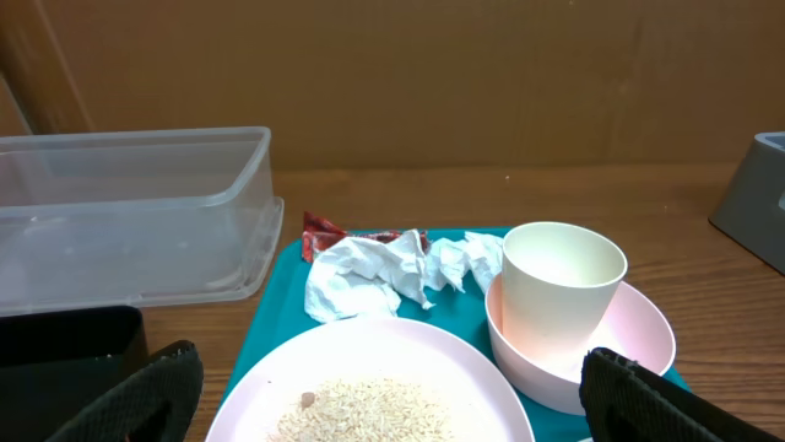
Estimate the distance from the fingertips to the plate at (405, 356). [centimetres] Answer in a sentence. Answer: The separation between the fingertips and the plate at (405, 356) measures 20.4 cm.
